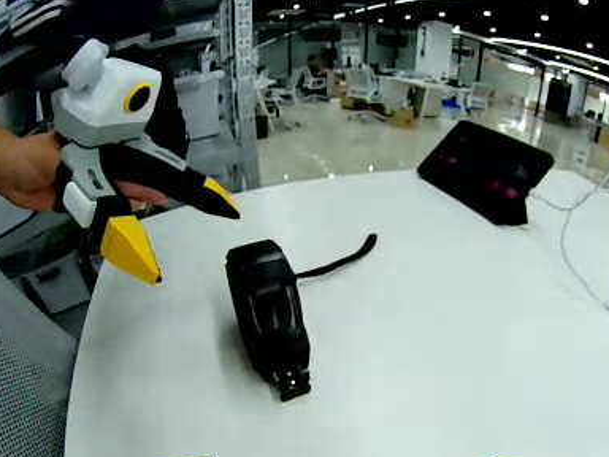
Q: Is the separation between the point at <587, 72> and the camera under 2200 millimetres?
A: No.
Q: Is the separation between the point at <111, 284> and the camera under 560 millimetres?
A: Yes.
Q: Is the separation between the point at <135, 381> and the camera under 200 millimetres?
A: No.
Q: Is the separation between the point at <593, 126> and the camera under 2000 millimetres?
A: No.
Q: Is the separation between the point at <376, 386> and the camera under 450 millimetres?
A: Yes.
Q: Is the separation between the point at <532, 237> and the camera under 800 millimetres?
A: Yes.
